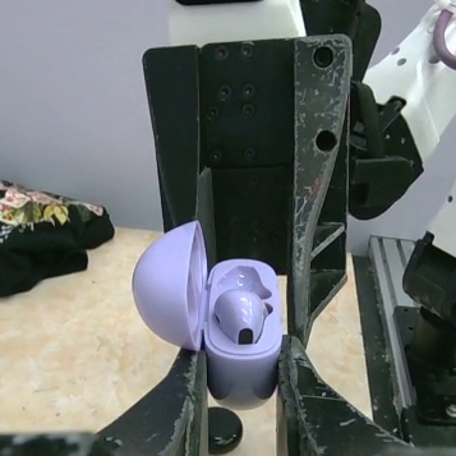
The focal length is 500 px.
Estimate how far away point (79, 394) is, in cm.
50.1
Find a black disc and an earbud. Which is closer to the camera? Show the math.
Black disc: pixel (225, 423), depth ≈ 45.7 cm
Earbud: pixel (242, 312), depth ≈ 12.6 cm
Comparison: 12.6 < 45.7
Answer: earbud
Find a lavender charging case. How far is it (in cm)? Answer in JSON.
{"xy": [176, 290], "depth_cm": 11.9}
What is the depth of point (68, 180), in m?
0.85
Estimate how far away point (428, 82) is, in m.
0.33
